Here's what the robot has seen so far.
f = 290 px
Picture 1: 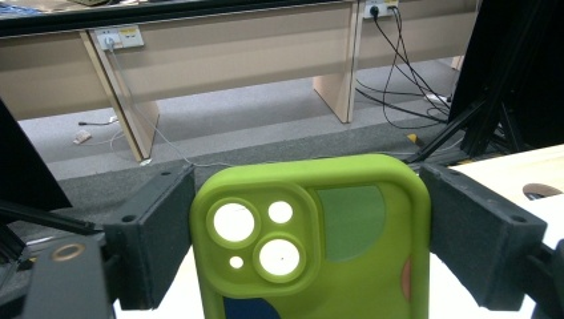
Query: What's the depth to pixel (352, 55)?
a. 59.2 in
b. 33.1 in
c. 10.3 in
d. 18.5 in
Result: a. 59.2 in
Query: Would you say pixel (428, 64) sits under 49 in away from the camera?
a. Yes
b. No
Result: b. No
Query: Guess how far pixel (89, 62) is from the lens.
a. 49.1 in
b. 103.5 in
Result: a. 49.1 in
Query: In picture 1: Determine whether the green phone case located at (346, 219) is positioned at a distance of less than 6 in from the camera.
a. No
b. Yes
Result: b. Yes
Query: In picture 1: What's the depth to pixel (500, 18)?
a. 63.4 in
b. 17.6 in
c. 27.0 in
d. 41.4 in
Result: d. 41.4 in
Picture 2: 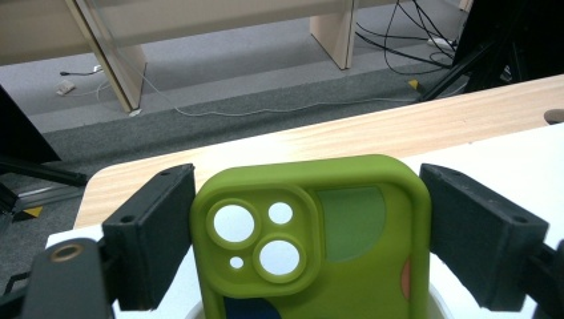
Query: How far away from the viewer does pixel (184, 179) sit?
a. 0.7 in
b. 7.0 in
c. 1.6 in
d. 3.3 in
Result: d. 3.3 in
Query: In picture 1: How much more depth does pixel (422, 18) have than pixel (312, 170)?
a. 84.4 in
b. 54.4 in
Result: b. 54.4 in
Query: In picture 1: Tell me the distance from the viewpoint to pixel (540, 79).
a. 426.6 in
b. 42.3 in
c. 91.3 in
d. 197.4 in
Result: b. 42.3 in
